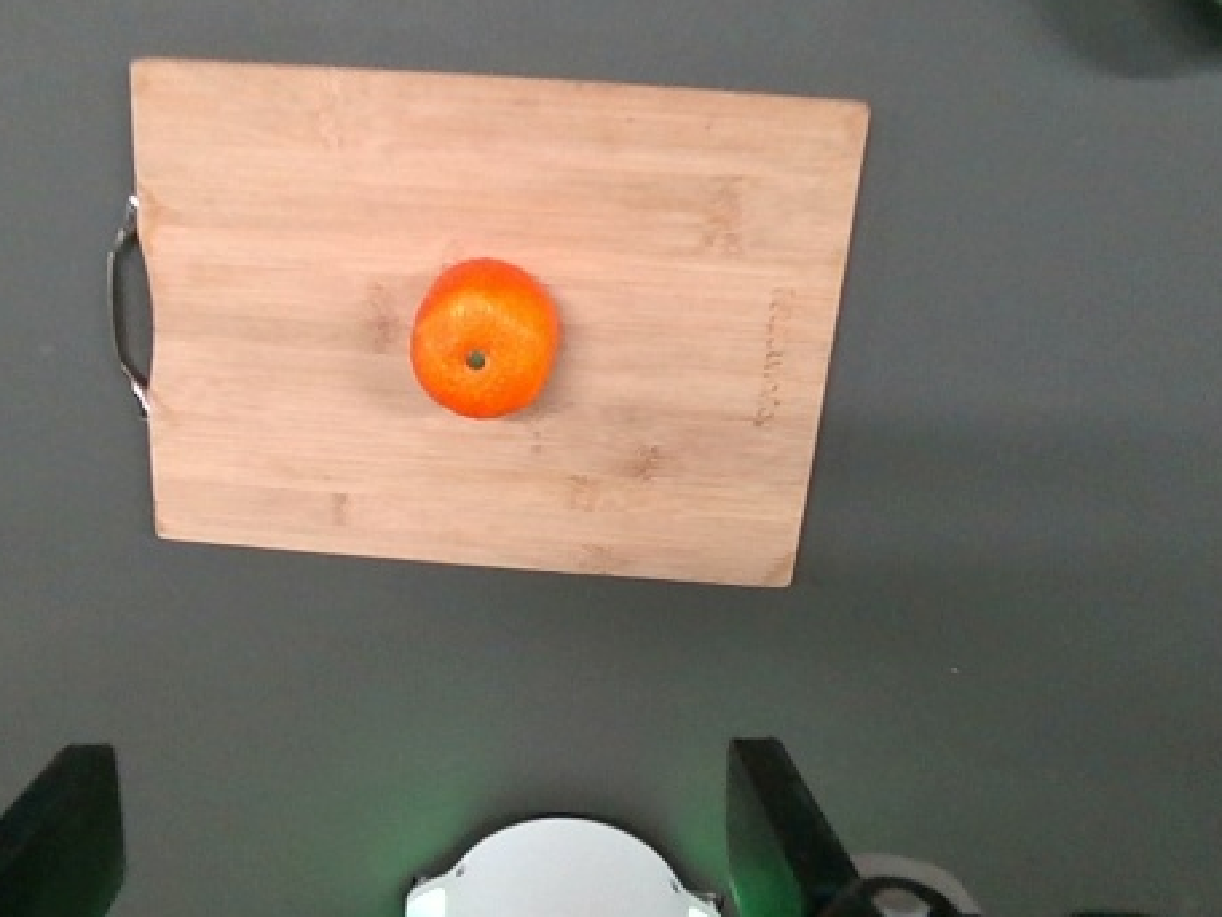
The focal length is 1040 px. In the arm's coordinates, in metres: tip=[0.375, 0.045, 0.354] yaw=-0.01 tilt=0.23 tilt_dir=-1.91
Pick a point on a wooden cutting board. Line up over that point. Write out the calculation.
Wooden cutting board: pixel (679, 215)
Going straight down, the gripper lands at: (517, 359)
Offset right in the picture: about 0.071 m
Offset up in the picture: about 0.053 m
Picture right, in the arm's axes = (cos(yaw), sin(yaw)) = (cos(-0.01), sin(-0.01)) = (1.000, -0.010)
Picture up, in the arm's axes = (-sin(yaw), cos(yaw)) = (0.010, 1.000)
Move = offset right * picture right + offset up * picture up = 0.071 * (1.000, -0.010) + 0.053 * (0.010, 1.000) = (0.072, 0.052) m
New position = tip + move = (0.375, 0.045) + (0.072, 0.052) = (0.447, 0.097) m
Length of the move = sqrt(0.072^2 + 0.052^2) = 0.089 m
Lined up to begin with (within 0.02 m)? 0.089 >= 0.02, so no
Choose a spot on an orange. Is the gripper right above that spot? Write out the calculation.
Orange: pixel (489, 331)
Going straight down, the gripper lands at: (517, 359)
Offset right in the picture: about -0.012 m
Offset up in the picture: about 0.012 m
Picture right, in the arm's axes = (cos(yaw), sin(yaw)) = (cos(-0.01), sin(-0.01)) = (1.000, -0.010)
Picture up, in the arm's axes = (-sin(yaw), cos(yaw)) = (0.010, 1.000)
Move = offset right * picture right + offset up * picture up = -0.012 * (1.000, -0.010) + 0.012 * (0.010, 1.000) = (-0.012, 0.012) m
New position = tip + move = (0.375, 0.045) + (-0.012, 0.012) = (0.363, 0.057) m
Length of the move = sqrt((-0.012)^2 + 0.012^2) = 0.017 m
Lined up (within 0.02 m)? 0.017 < 0.02, so yes
